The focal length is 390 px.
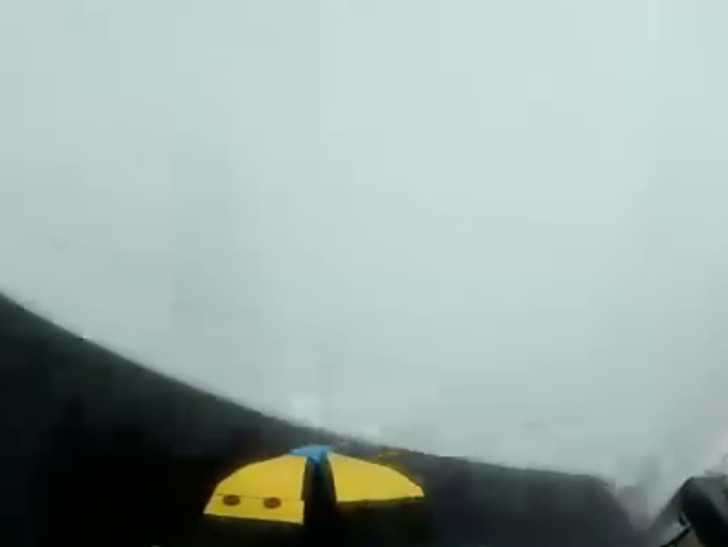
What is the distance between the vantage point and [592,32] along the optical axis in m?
0.279

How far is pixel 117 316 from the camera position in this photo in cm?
30.1

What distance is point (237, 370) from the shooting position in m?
0.342

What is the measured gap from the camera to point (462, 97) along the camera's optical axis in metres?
0.286

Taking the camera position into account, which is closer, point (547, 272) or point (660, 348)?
point (547, 272)

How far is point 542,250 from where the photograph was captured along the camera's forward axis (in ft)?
1.155

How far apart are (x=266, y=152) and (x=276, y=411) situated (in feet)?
0.808

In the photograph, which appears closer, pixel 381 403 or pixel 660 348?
pixel 381 403

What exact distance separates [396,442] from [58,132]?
458 millimetres

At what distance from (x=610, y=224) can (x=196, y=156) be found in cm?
40.3

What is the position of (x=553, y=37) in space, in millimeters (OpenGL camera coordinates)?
(177, 212, -278)

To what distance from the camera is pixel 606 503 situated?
0.478 metres

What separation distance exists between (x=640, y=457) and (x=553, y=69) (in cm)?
74.8

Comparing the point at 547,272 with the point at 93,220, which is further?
the point at 547,272

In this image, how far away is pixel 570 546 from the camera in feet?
1.148

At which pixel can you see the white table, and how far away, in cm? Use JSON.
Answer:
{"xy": [376, 113], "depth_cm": 28.0}

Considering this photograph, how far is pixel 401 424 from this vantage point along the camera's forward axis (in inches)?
15.87

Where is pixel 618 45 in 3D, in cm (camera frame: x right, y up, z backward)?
(26.7, 23.2, -28.7)
